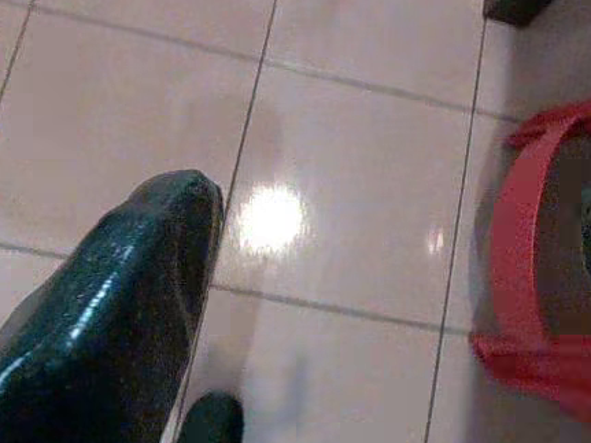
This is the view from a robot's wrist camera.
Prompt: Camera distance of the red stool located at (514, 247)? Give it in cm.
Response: ~56.8 cm

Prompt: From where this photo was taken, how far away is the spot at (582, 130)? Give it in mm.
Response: ~574 mm

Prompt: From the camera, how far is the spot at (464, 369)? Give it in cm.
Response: ~69.7 cm

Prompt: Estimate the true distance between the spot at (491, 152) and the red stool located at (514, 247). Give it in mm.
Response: ~214 mm

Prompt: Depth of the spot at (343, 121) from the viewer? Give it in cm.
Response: ~72.5 cm

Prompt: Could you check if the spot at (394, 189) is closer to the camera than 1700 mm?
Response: Yes

